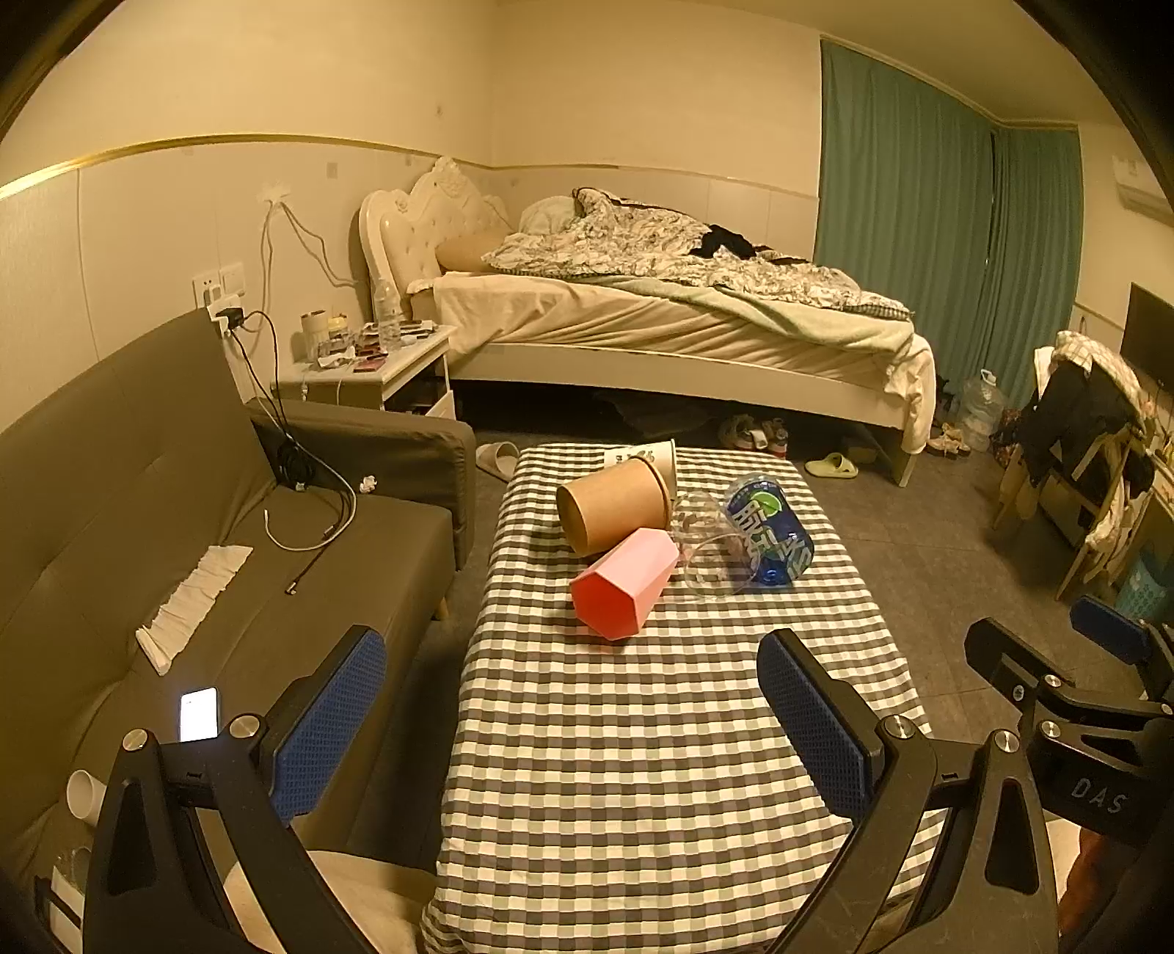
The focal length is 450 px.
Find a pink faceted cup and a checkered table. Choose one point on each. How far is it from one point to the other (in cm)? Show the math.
Pink faceted cup: at (624, 584), depth ≈ 34.1 cm
Checkered table: at (624, 734), depth ≈ 29.8 cm
Gap across the image ≈ 10.7 cm
Depth gap = 34.1 - 29.8 = 4.3 cm
Distance = √(gap across the image² + depth gap²) = √(10.7² + 4.3²) = 11.5 cm
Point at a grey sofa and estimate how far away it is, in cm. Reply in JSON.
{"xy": [184, 514], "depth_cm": 64.1}
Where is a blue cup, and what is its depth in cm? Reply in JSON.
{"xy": [771, 533], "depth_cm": 39.3}
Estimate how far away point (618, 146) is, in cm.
212.1
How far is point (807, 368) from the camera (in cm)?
133.6
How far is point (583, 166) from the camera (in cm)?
222.7
